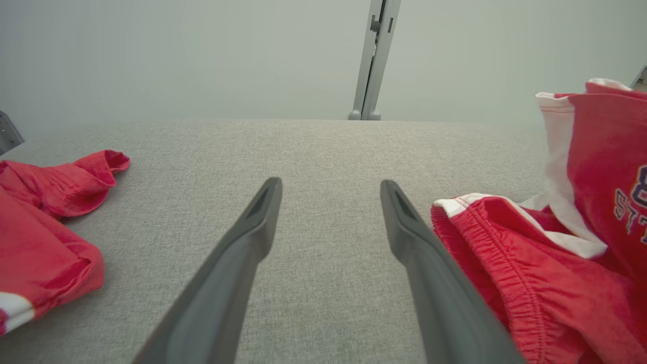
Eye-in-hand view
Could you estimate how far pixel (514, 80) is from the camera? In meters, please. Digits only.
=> 0.776
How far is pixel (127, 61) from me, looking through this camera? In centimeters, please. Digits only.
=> 58.8
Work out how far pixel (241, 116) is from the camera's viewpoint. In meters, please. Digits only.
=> 0.723
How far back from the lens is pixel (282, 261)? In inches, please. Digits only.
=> 7.4
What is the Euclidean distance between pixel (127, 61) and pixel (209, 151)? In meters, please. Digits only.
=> 0.517
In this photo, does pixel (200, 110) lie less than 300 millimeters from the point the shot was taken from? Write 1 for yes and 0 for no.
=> 0
